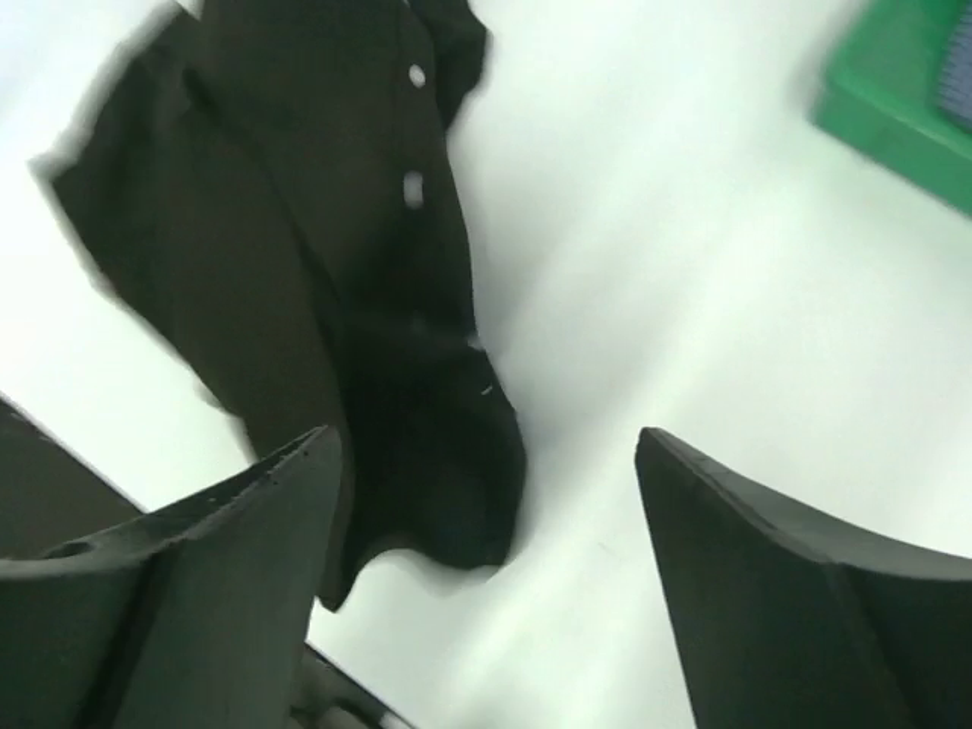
Input: Turning the camera which way, right or left, would fail to move the dark cloth @ column 237, row 193 toward the centre of the frame?
(A) left
(B) right
Output: B
Input: Which vertical rule-of-thirds line is the dark cloth @ column 237, row 193 farther from: left or right?
(A) right
(B) left
Output: A
